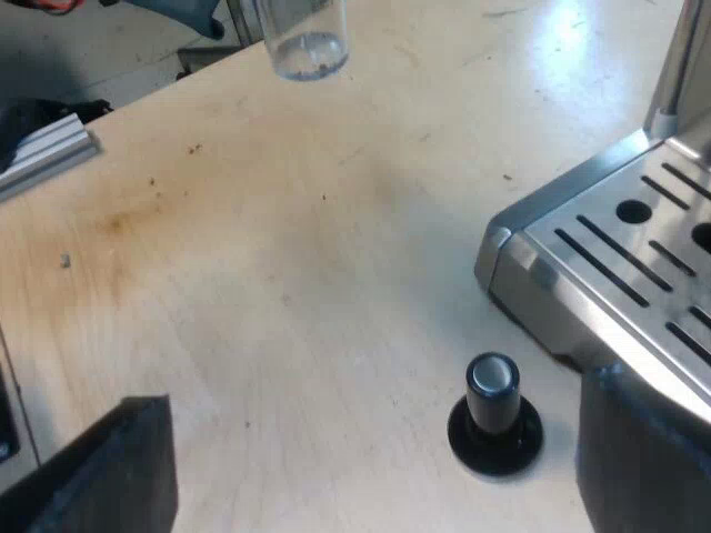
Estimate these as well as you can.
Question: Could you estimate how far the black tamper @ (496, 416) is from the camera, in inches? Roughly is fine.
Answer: About 13 inches.

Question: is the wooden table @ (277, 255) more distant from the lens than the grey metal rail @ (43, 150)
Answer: no

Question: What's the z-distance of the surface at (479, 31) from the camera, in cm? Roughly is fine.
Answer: I'd estimate 60 centimeters.

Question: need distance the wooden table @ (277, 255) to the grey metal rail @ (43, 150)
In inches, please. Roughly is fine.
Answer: Looks like 9 inches.

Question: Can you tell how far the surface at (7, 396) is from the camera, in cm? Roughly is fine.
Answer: Roughly 44 centimeters from the viewpoint.

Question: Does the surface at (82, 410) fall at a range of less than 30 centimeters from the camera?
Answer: no

